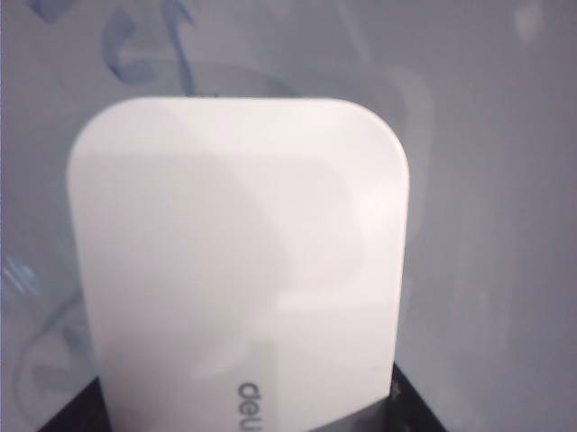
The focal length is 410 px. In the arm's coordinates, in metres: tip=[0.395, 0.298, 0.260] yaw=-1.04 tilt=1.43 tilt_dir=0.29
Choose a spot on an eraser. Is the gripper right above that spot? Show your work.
Eraser: at (239, 261)
Where the gripper would land: (255, 373)
Error right in the picture ≈ -0.025 m
Error up in the picture ≈ 0.011 m
Picture right, in the arm's axes = (cos(yaw), sin(yaw)) = (cos(-1.04), sin(-1.04)) = (0.506, -0.862)
Picture up, in the arm's axes = (-sin(yaw), cos(yaw)) = (0.862, 0.506)
Move = error right × picture right + error up × picture up = -0.025 × (0.506, -0.862) + 0.011 × (0.862, 0.506) = (-0.003, 0.027) m
New position = tip + move = (0.395, 0.298) + (-0.003, 0.027) = (0.392, 0.325) m
Length of the move = √((-0.003)² + 0.027²) = 0.027 m
Lined up (within 0.02 m)? 0.027 ≥ 0.02, so no
